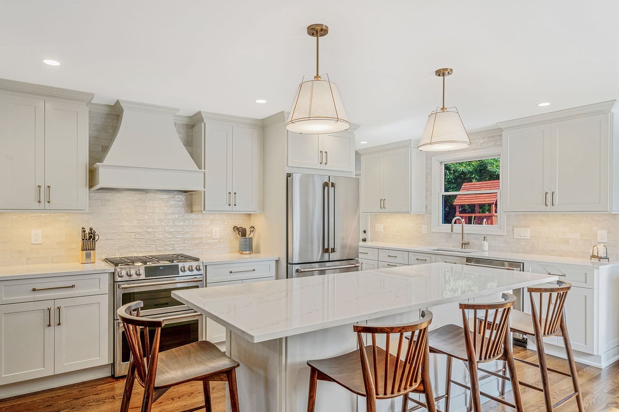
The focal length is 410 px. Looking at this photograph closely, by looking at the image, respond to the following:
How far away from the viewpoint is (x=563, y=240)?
4.13m

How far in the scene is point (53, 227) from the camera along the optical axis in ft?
11.6

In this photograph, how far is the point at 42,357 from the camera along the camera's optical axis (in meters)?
2.99

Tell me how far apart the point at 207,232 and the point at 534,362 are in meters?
3.35

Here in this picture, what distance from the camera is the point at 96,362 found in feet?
10.5

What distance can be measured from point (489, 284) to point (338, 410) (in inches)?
46.3

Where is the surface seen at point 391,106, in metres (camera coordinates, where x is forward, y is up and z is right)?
(3.76, 0.91, 0.75)

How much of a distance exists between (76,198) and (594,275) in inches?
172

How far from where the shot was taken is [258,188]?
14.3ft

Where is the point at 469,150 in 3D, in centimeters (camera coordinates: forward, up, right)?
(497, 67, 194)

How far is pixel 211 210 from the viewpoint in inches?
158

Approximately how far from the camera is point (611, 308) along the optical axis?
11.8 feet

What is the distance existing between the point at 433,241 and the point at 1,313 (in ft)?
14.9

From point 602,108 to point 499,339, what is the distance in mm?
2679

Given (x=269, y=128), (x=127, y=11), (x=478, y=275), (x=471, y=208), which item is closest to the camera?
(x=127, y=11)

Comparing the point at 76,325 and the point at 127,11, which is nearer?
the point at 127,11

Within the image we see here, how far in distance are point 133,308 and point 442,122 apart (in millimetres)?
2126

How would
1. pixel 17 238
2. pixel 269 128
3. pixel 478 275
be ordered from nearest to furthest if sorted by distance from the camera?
pixel 478 275
pixel 17 238
pixel 269 128

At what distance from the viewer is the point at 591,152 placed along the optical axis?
3646 mm

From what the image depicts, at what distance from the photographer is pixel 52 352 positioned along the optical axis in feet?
9.90

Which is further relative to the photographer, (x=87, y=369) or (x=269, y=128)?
(x=269, y=128)

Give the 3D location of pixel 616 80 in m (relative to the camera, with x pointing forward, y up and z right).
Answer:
(2.99, 0.92, 2.25)

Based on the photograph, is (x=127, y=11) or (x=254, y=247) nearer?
(x=127, y=11)
